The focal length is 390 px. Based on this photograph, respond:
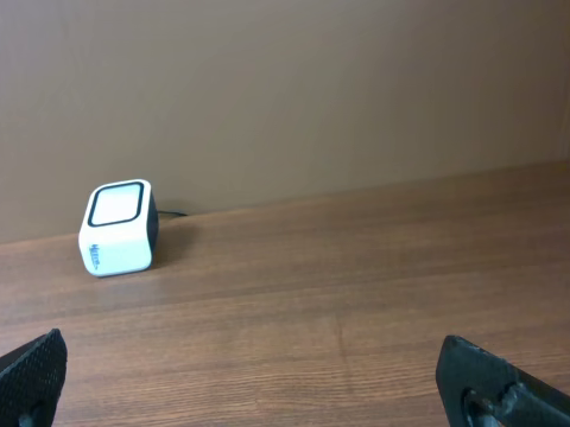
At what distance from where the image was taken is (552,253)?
0.438 m

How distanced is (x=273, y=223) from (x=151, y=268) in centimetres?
18.5

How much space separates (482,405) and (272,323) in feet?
1.020

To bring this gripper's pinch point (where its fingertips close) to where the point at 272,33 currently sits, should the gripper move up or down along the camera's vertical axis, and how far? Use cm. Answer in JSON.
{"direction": "up", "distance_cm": 28.3}

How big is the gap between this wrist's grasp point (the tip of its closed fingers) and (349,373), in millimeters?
250

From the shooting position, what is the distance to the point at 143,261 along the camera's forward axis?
48.3 centimetres

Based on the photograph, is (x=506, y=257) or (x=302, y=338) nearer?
(x=302, y=338)

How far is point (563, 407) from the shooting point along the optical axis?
0.212 ft

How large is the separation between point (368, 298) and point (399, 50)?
1.193 ft

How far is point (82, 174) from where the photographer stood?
1.913ft

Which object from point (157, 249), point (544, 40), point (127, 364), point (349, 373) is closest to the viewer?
point (349, 373)

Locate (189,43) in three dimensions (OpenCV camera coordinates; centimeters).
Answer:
(-13.3, -23.6, 52.2)

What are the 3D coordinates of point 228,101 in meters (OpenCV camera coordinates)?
(-0.084, -0.165, 0.562)

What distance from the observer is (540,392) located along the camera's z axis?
0.226 ft

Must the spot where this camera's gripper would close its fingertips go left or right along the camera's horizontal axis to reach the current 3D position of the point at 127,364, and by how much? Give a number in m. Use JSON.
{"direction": "left", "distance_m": 0.137}

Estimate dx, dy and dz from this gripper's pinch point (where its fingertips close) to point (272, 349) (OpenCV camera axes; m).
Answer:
(-0.003, 0.088, 0.254)

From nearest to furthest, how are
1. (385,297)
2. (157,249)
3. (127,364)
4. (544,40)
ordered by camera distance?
(127,364)
(385,297)
(157,249)
(544,40)

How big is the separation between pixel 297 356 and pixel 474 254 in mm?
244

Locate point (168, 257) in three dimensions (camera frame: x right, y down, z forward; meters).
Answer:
(-0.159, 0.061, 0.512)

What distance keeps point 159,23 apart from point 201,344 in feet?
1.379

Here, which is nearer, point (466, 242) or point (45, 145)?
point (466, 242)

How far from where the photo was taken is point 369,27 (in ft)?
1.777

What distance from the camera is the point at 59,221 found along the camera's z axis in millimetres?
611

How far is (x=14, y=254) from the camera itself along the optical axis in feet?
1.882

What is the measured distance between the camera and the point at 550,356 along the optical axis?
1.040 ft

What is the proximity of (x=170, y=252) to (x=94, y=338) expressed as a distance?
170mm
